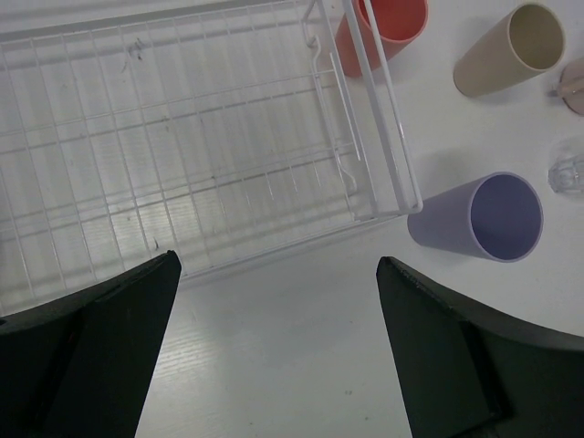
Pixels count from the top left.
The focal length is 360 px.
Question: What's the difference between how far the spot at pixel (263, 249) is and how far the spot at pixel (417, 192) is from the camera? I need it in centimetres. Tell me briefly.
Answer: About 9.8 centimetres further away.

Question: what is distance of the spot at pixel (272, 255) to the camera
I need it in centimetres. Tell me briefly.
Answer: Maybe 41.4 centimetres.

Question: Camera distance of the spot at pixel (298, 257)? I need it in centimetres. Answer in a sentence.
Answer: It's 42.0 centimetres away.

Question: Please report the distance between the lens and the spot at pixel (177, 328). I need it in centimetres. Tell me briefly.
Answer: 38.5 centimetres from the camera.

Question: I want to know how far the spot at pixel (370, 34) is from the camera. I need it in centimetres. Tell me briefly.
Answer: About 34.8 centimetres from the camera.

Question: If I'm looking through this camera, how far away is the spot at pixel (115, 57)? I need it in centimetres. Tell me briefly.
Answer: 38.6 centimetres, roughly.

